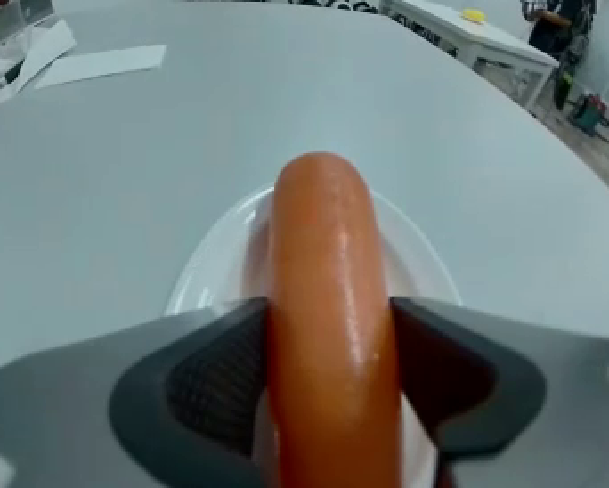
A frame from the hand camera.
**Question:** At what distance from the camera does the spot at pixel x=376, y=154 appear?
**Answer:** about 7.4 in

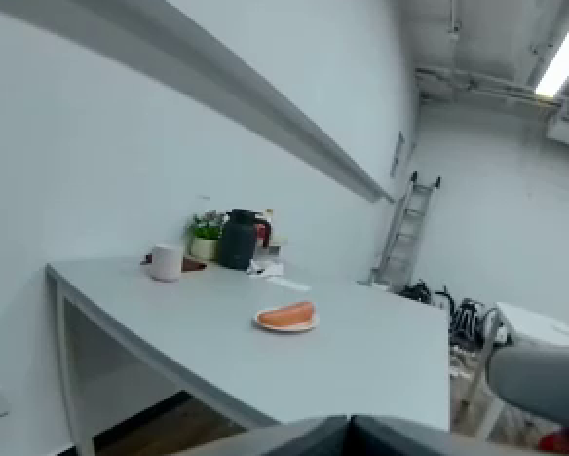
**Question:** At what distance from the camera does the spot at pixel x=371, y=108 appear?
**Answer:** about 83.0 in

